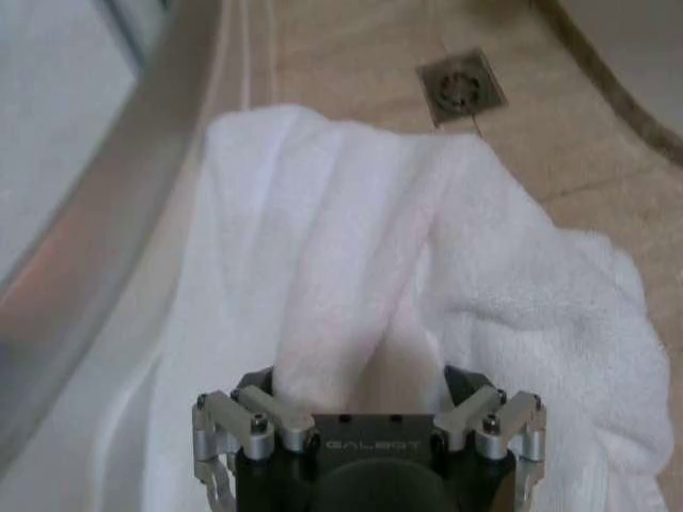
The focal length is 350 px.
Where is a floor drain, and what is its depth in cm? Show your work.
Position in the image: (461, 84)
Endpoints: (426, 97), (494, 75)
Size in the image = √((494 − 426)² + (97 − 75)²) = 71 px
Physical size ≈ 11.7 cm
Depth = focal length × physical size / size in the image = 350 × 11.7 / 71 = 57.7 cm
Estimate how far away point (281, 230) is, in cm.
28.2
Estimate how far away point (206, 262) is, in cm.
29.8
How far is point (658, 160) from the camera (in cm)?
45.4
